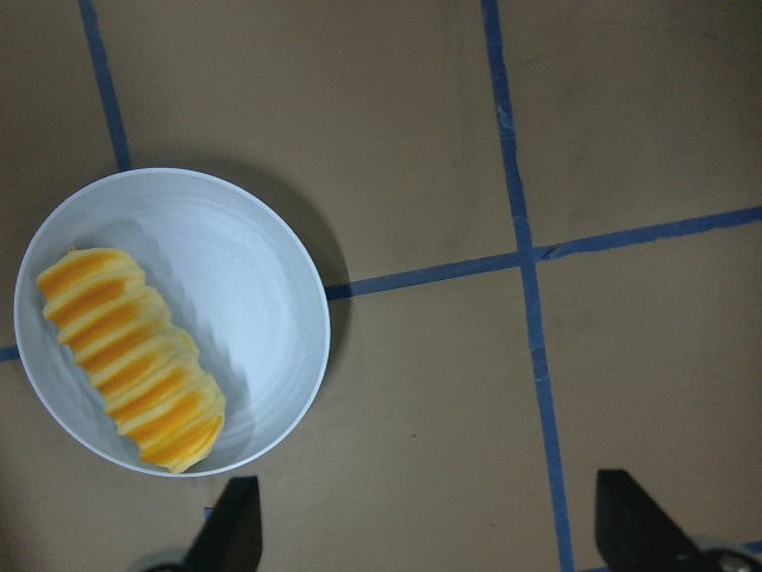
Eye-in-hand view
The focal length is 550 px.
Q: Should the TCP slide left or right to align with the plate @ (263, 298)?
A: Pretty sure it's left.
Q: Should the TCP slide left or right to align with the bread?
A: Pretty sure it's left.
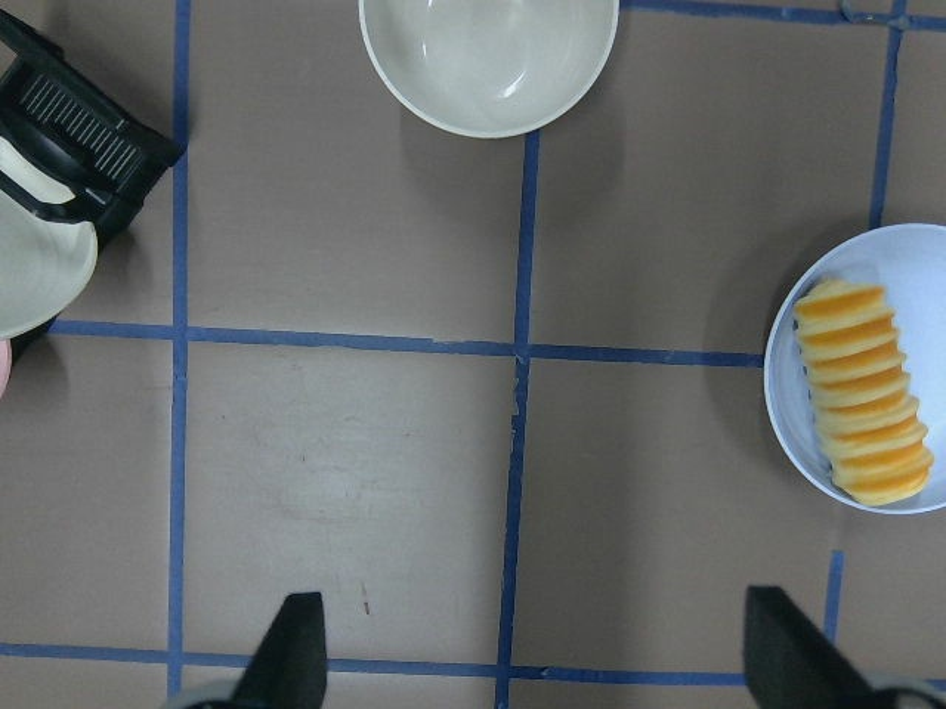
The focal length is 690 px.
Q: Should the TCP slide left or right to align with the bread @ (865, 390)?
A: Pretty sure it's right.
